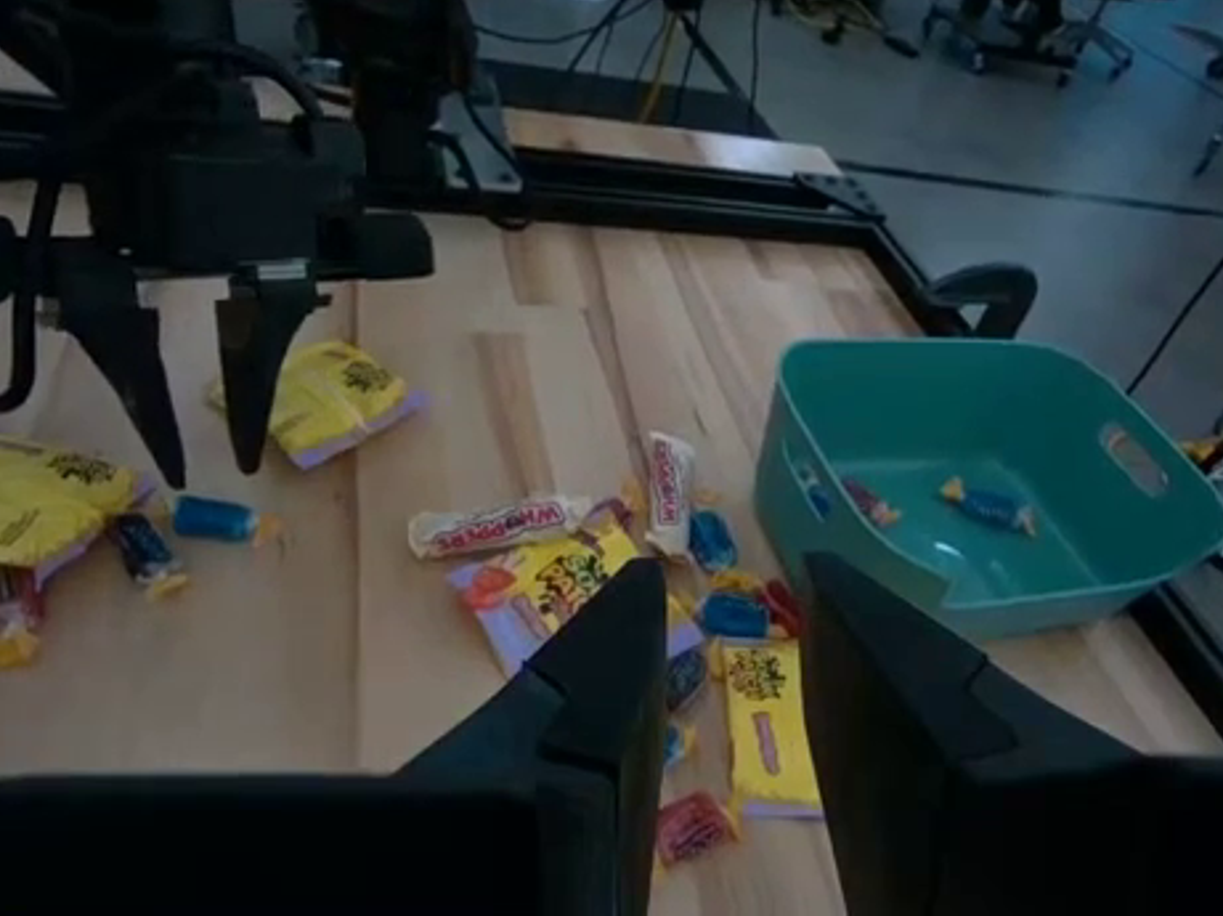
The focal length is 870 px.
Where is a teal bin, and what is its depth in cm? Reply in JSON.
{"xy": [900, 415], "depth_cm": 47.6}
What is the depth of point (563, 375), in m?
0.486
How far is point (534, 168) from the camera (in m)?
0.626
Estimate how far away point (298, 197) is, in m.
0.289
